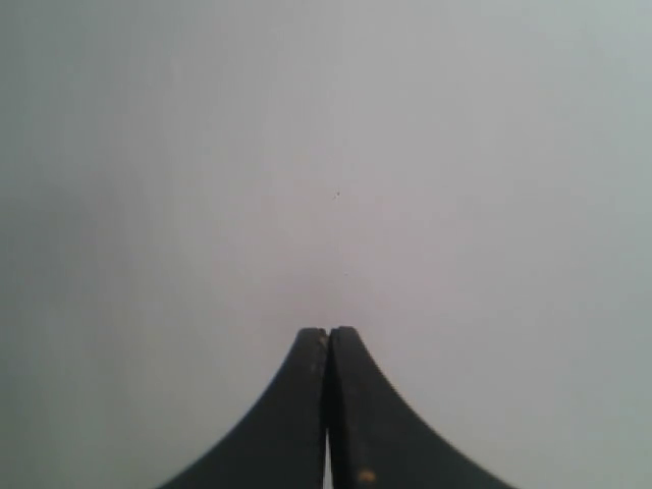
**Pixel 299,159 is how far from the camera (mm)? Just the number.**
372

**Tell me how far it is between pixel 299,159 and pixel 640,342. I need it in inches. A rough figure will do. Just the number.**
11

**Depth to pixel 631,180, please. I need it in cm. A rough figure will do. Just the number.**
35

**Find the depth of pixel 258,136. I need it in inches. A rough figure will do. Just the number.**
15

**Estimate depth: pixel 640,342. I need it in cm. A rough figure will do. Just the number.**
35

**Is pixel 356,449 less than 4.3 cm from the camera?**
No

